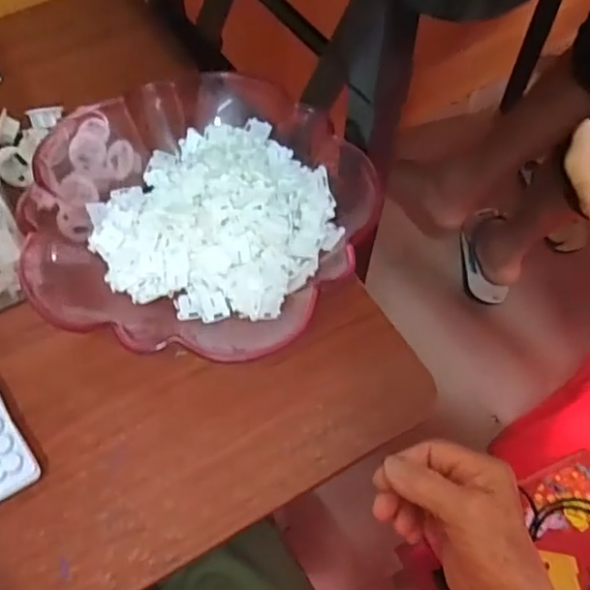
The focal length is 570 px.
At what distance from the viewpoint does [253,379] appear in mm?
414

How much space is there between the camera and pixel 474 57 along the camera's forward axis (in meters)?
1.324

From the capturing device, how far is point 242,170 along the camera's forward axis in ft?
1.521

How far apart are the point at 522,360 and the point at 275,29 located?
695 millimetres

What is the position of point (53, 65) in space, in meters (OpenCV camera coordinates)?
(-0.236, -0.217, 0.594)

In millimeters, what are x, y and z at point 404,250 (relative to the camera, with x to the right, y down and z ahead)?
(214, -78, 1144)

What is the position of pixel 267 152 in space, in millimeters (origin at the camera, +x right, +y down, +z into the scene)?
(-23, -111, 484)

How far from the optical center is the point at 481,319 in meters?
1.057

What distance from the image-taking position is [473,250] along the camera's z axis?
1.079m

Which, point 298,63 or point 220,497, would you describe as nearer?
point 220,497

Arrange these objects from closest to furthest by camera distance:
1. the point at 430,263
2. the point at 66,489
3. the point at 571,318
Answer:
the point at 66,489 < the point at 571,318 < the point at 430,263

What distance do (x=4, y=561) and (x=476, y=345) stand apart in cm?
89.0

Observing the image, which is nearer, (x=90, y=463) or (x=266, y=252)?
(x=90, y=463)

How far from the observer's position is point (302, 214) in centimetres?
45.0

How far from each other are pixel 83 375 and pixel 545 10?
1.172 m

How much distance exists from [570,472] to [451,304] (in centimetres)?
56.6

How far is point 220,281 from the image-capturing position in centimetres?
43.5

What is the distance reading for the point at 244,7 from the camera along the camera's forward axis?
1.969 ft

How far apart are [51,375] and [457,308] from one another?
0.827m

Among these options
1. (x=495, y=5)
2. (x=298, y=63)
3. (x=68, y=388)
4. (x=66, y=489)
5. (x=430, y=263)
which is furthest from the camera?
(x=430, y=263)

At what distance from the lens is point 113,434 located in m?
0.395

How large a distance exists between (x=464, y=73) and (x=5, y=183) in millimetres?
1114

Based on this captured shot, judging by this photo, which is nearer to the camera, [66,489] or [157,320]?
[66,489]
